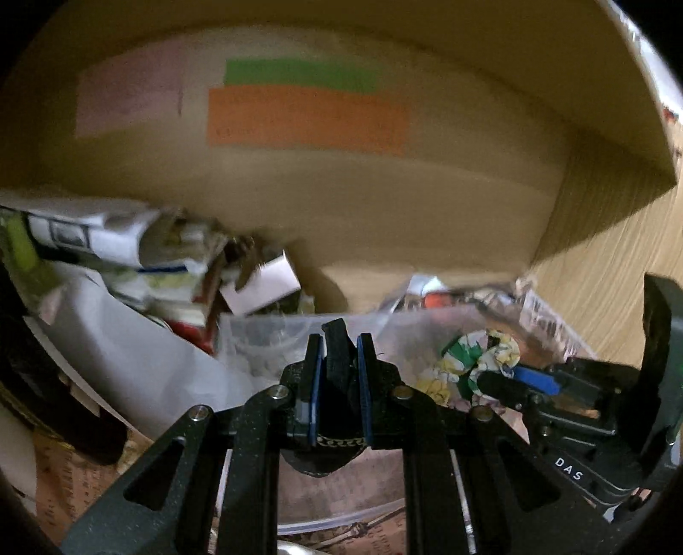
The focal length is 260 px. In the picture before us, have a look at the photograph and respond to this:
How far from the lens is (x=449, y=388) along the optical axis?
0.584ft

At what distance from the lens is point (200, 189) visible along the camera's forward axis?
0.778ft

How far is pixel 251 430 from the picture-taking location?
6.1 cm

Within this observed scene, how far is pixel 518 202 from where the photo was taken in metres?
0.33

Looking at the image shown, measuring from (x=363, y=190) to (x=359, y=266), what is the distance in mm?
102

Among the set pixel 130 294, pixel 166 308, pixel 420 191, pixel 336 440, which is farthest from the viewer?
pixel 420 191

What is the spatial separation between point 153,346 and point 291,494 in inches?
6.39

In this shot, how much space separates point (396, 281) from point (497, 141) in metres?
0.24

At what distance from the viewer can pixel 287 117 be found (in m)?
0.22

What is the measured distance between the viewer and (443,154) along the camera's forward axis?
268mm

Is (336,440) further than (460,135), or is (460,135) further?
(460,135)

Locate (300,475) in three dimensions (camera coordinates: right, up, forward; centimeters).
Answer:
(-3.3, -16.4, 16.7)

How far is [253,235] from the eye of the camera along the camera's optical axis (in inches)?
11.12

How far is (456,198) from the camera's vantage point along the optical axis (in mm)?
307

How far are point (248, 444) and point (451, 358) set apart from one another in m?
0.17

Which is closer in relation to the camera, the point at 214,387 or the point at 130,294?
the point at 130,294

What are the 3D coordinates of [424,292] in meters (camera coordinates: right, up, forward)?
(0.125, -0.025, 0.380)

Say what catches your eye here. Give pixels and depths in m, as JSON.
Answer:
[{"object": "black pouch", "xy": [337, 363], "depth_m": 0.101}]
